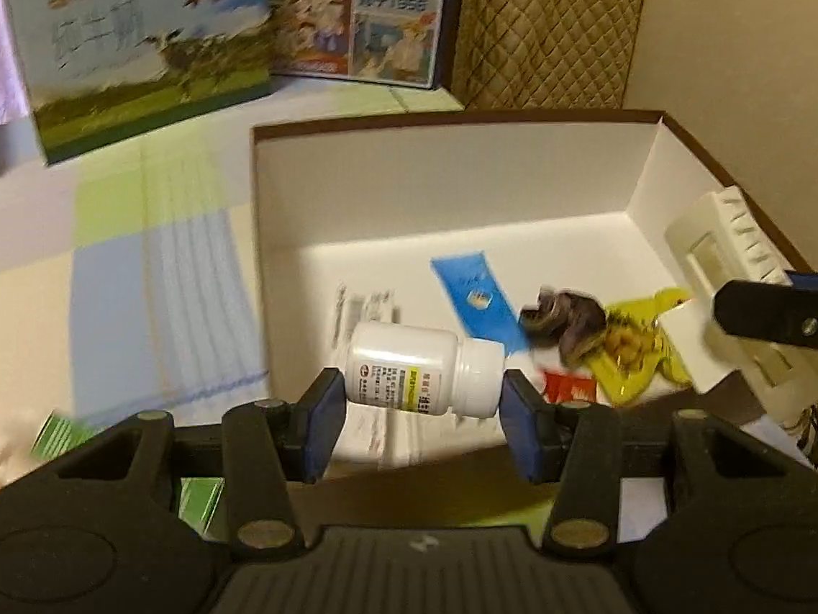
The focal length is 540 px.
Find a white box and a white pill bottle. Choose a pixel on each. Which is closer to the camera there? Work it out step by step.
White box: at (568, 199), depth ≈ 46.7 cm
White pill bottle: at (409, 368), depth ≈ 15.0 cm
Comparison: 15.0 < 46.7
Answer: white pill bottle
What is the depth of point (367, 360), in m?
0.15
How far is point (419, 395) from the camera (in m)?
0.15
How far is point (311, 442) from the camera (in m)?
0.10
